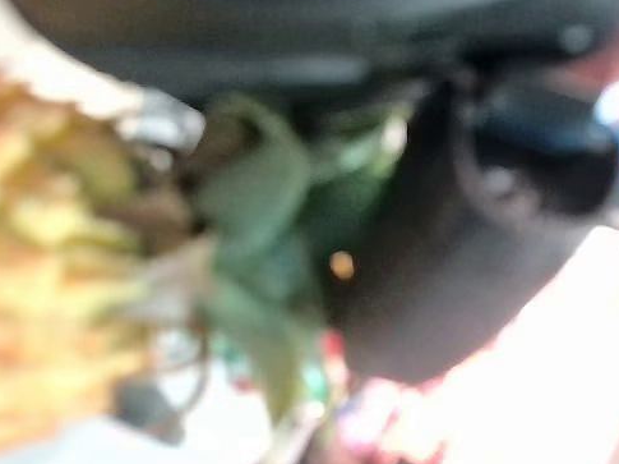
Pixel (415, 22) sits 2.5 in from the camera.
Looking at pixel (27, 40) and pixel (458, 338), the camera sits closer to pixel (458, 338).
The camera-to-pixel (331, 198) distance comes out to 3.0 in.
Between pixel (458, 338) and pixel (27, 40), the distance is 11.7 in.
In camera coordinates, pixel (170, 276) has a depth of 2.8 in.
